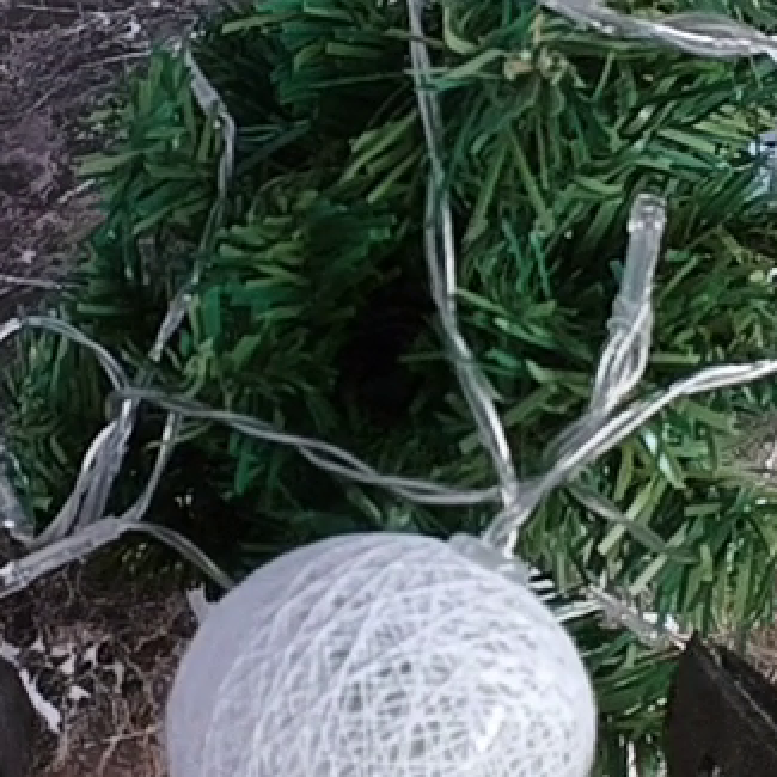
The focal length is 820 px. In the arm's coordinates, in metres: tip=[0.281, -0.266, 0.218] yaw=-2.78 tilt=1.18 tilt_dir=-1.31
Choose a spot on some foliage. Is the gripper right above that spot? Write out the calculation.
Foliage: pixel (283, 259)
Spot straight below the gripper: (353, 709)
Error right in the picture ≈ -0.013 m
Error up in the picture ≈ 0.066 m
Picture right, in the arm's axes = (cos(yaw), sin(yaw)) = (cos(-2.78), sin(-2.78)) = (-0.935, -0.354)
Picture up, in the arm's axes = (-sin(yaw), cos(yaw)) = (0.354, -0.935)
Move = error right · picture right + error up · picture up = -0.013 · (-0.935, -0.354) + 0.066 · (0.354, -0.935) = (0.036, -0.057) m
Goal = tip + move = (0.281, -0.266) + (0.036, -0.057) = (0.317, -0.323) m
Length of the move = √(0.036² + (-0.057)²) = 0.067 m
Lined up (within 0.02 m)? 0.067 ≥ 0.02, so no
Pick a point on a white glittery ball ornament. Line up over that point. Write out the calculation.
White glittery ball ornament: pixel (378, 692)
Spot straight below the gripper: (353, 709)
Error right in the picture ≈ -0.003 m
Error up in the picture ≈ -0.003 m
Picture right, in the arm's axes = (cos(yaw), sin(yaw)) = (cos(-2.78), sin(-2.78)) = (-0.935, -0.354)
Picture up, in the arm's axes = (-sin(yaw), cos(yaw)) = (0.354, -0.935)
Move = error right · picture right + error up · picture up = -0.003 · (-0.935, -0.354) + (-0.003) · (0.354, -0.935) = (0.002, 0.004) m
Goal = tip + move = (0.281, -0.266) + (0.002, 0.004) = (0.283, -0.262) m
Length of the move = √(0.002² + 0.004²) = 0.004 m
Lined up to begin with (within 0.02 m)? 0.004 < 0.02, so yes
